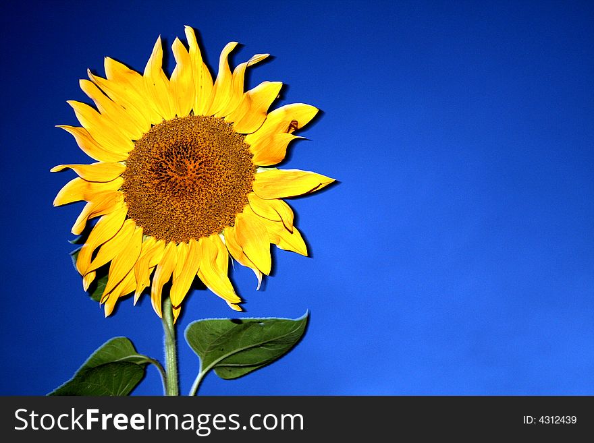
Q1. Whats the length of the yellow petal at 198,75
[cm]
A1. 7.0 cm.

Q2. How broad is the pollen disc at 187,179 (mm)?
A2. 111 mm.

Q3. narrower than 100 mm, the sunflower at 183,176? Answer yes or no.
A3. No.

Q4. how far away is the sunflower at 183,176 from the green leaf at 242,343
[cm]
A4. 14.6 cm.

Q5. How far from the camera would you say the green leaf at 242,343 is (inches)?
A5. 25.2 in.

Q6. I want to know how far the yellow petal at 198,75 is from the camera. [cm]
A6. 62.5 cm.

